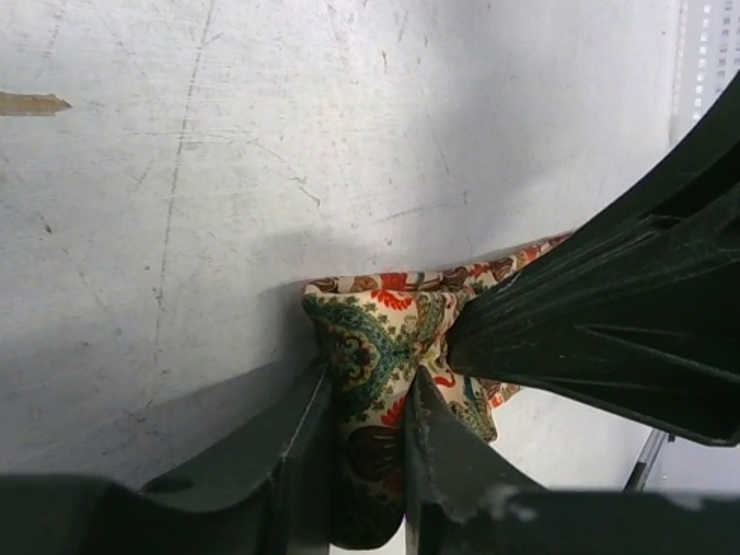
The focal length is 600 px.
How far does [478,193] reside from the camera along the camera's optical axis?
0.218 meters

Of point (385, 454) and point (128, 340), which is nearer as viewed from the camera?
point (128, 340)

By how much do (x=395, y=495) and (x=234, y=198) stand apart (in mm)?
74

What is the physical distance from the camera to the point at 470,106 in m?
0.206

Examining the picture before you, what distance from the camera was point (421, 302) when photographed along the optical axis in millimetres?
146

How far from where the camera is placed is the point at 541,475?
327 mm

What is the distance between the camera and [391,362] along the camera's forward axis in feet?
0.438

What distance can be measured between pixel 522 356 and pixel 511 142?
0.109 metres

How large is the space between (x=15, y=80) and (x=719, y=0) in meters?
0.549

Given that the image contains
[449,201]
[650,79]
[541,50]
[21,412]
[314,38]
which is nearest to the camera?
[21,412]

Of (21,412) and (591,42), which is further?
(591,42)

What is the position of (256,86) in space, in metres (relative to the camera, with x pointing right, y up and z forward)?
(-0.023, 0.040, 0.126)

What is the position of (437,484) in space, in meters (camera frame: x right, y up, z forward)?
(0.009, -0.026, 0.074)

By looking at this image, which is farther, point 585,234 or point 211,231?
point 585,234

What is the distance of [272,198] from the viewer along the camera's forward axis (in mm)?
133

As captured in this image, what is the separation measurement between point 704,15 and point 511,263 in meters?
0.393

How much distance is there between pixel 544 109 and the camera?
264 mm

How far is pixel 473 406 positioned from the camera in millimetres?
180

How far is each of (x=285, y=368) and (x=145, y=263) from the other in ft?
0.152

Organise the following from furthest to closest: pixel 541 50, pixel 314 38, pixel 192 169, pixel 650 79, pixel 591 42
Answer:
pixel 650 79, pixel 591 42, pixel 541 50, pixel 314 38, pixel 192 169

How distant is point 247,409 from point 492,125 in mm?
143

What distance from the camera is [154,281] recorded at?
110 mm

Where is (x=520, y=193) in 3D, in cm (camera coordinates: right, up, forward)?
(6.4, 3.5, 25.2)
